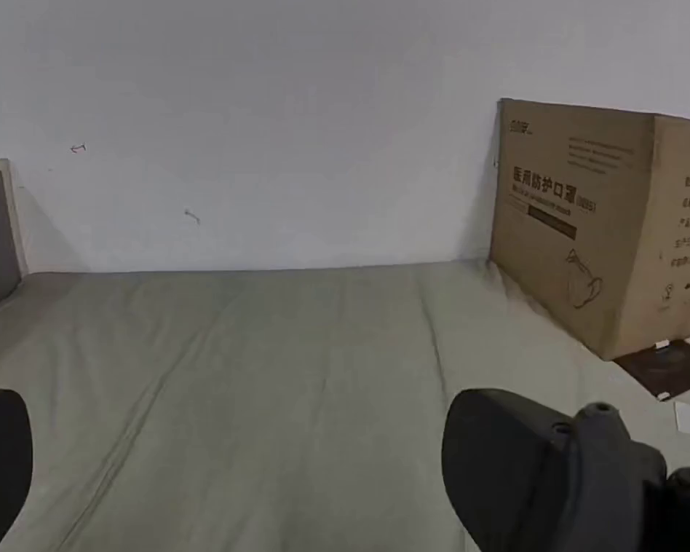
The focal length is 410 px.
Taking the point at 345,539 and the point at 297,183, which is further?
the point at 297,183

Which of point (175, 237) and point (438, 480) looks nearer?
point (438, 480)

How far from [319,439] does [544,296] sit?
2.372 feet

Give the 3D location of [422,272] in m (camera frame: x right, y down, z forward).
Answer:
(0.228, -0.006, 1.219)

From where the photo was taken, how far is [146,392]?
2.161ft

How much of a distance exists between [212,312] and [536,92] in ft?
3.764

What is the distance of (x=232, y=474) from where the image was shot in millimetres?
528

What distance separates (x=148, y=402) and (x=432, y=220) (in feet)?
3.085

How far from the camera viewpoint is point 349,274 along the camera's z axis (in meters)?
1.198

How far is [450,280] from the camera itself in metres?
1.170

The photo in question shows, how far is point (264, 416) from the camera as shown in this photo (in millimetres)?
647

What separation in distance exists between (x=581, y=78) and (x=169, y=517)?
1552 mm

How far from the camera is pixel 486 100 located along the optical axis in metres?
1.141

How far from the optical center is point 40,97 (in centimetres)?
88.0

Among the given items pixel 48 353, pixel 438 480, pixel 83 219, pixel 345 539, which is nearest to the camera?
pixel 345 539

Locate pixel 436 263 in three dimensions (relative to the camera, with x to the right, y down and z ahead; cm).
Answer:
(28.4, -3.1, 128.3)

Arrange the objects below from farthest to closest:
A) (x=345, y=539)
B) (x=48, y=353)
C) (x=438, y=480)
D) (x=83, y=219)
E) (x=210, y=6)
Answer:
(x=83, y=219) > (x=210, y=6) > (x=48, y=353) > (x=438, y=480) > (x=345, y=539)

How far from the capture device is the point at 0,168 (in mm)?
895

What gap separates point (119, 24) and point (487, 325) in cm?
121.9

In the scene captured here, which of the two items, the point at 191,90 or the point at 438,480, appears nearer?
the point at 438,480

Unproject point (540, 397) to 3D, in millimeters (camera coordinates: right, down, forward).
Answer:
(362, 226, 704)

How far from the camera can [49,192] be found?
998mm

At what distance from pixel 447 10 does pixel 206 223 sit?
94.0 centimetres
